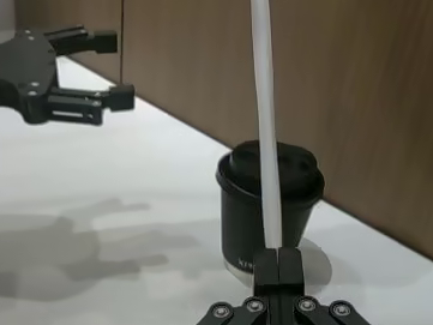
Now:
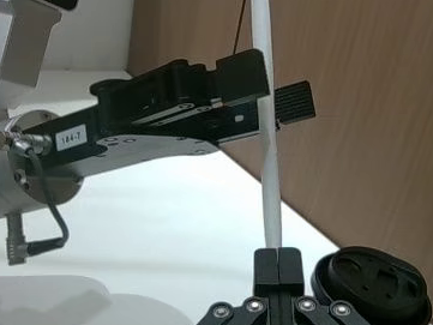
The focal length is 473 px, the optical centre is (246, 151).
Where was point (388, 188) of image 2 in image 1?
[283, 96]
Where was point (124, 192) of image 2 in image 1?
[33, 142]
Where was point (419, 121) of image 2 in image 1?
[300, 28]
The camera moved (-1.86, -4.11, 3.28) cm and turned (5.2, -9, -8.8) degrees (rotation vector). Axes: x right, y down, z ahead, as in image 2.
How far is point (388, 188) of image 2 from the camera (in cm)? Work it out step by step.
Same point in image 1: (283, 96)
Lens distortion: small
Without the rotation = (283, 96) rotated by (-5.2, 9, 8.8) degrees = (364, 150)
Disparity in y = 150 - 188 = -38 px
Pixels from centre = 150 - 151 = -1 px
Depth = (focal length * move down - pixels from centre * move ahead) / disparity = (473 * (-4.11) - (-1) * 3.28) / (-38) = (-1944.03 - (-3.28)) / (-38) = -1940.75 / (-38) = 51.1 cm
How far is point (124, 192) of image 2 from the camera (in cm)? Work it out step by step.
Same point in image 1: (33, 142)
Lens distortion: small
Without the rotation = (33, 142) rotated by (-5.2, 9, 8.8) degrees = (117, 159)
Disparity in y = 159 - 192 = -33 px
Pixels from centre = 159 - 151 = 8 px
Depth = (focal length * move down - pixels from centre * move ahead) / disparity = (473 * (-4.11) - 8 * 3.28) / (-33) = (-1944.03 - 26.24) / (-33) = -1970.27 / (-33) = 59.7 cm
